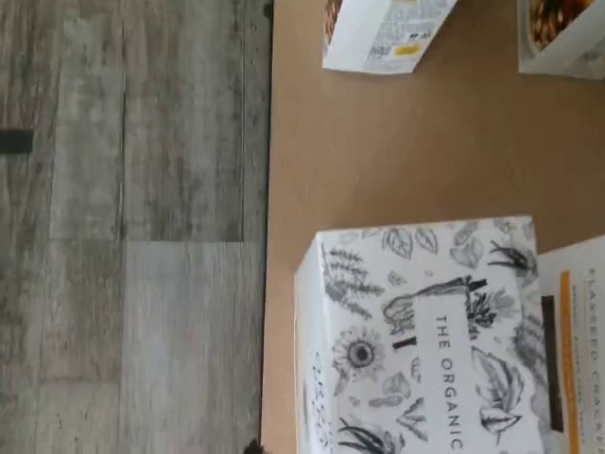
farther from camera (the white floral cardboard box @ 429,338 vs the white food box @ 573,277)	The white food box
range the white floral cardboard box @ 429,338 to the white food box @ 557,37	24 cm
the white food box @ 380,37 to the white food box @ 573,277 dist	16 cm
